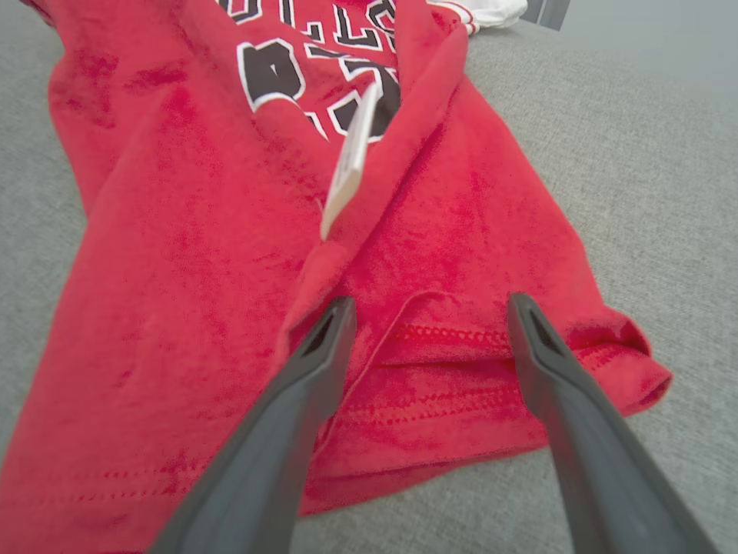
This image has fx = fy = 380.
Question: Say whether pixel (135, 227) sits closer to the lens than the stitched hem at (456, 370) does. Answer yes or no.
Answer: No.

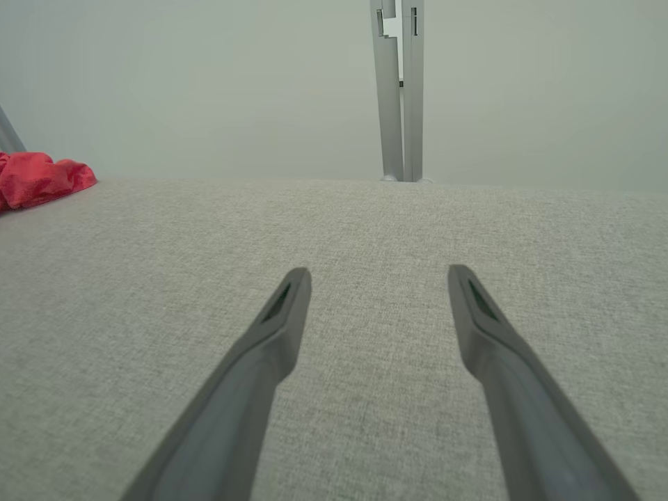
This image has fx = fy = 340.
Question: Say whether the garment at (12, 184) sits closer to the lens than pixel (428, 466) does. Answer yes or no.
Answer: No.

